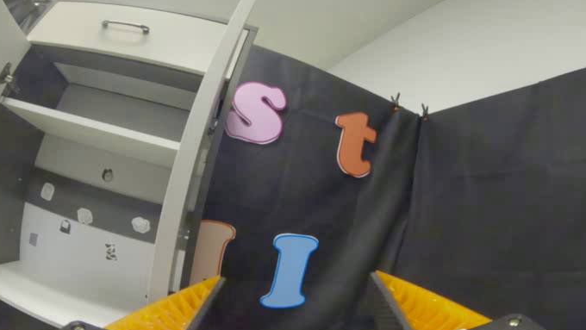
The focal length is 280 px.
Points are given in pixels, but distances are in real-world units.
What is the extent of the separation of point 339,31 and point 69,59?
70.19 inches

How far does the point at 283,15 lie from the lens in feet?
5.500

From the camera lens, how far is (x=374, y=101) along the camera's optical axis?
109.4 cm

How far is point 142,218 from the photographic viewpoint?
69.5cm

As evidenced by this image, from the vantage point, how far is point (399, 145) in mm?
1070

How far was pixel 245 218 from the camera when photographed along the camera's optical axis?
0.811 metres

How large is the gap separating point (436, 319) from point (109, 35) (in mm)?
663

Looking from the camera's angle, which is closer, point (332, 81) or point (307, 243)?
point (307, 243)

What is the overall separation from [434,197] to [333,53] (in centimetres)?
163.8

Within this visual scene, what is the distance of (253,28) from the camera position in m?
0.561

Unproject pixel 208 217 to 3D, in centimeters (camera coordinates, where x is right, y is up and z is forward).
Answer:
(-24.8, -17.7, 77.6)

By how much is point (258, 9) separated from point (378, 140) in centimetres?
138.3

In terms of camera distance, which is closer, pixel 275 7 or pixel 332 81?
pixel 332 81

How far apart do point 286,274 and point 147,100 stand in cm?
73.0

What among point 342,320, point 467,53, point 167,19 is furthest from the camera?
point 467,53

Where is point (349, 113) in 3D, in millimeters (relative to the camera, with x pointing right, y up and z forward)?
(215, 223, 1018)

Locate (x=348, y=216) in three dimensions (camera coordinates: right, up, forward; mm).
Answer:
(194, -205, 934)

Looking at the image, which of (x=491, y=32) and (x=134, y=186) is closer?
(x=134, y=186)

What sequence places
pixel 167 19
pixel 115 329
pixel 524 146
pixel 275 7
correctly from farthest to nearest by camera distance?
pixel 275 7 → pixel 524 146 → pixel 167 19 → pixel 115 329

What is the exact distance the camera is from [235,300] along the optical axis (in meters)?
0.756

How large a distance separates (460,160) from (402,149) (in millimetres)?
258

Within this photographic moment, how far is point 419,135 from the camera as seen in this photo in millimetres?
1124

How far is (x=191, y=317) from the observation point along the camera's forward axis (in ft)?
0.321
